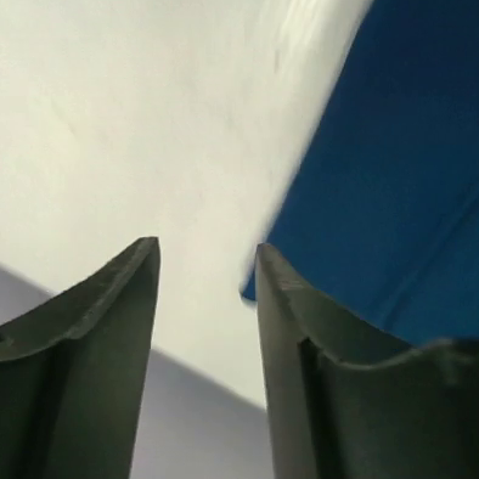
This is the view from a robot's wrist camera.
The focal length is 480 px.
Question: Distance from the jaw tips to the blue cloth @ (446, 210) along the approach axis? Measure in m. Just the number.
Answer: 0.086

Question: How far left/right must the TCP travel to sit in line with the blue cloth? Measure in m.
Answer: 0.132 right

